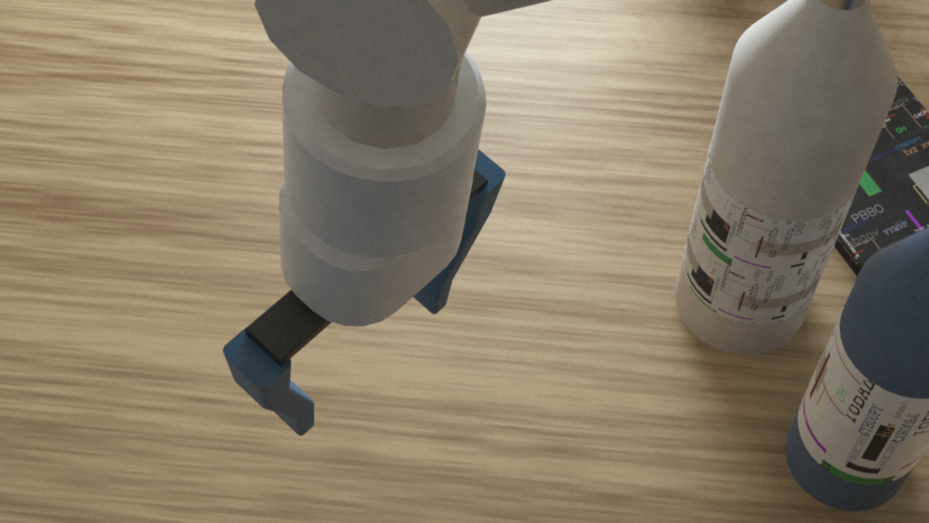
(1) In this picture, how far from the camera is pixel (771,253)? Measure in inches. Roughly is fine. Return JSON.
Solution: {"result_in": 32}
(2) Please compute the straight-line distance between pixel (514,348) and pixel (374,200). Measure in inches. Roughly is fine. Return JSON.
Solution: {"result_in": 18}
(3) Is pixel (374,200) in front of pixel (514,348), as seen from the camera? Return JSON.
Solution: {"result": true}
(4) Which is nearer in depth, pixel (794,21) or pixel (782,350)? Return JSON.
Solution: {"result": "pixel (794,21)"}
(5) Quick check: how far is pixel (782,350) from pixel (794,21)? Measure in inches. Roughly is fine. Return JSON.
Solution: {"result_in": 11}
